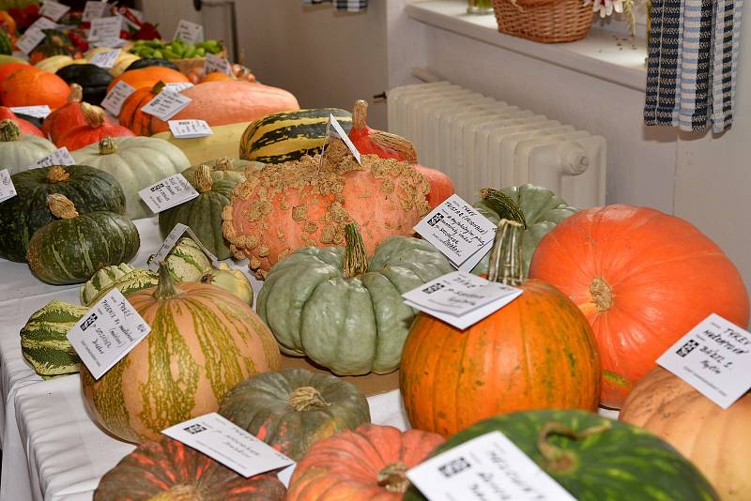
The estimated depth of the striped green gourd at [289, 134] from the camera is 2.69 metres.
Of the dark green squash at [80, 243] and the price tag card at [228, 445], the one nearer the lens is the price tag card.
The actual distance between the green pumpkin at [348, 300] and the large orange pumpkin at [501, 355] is close to 0.32 metres.
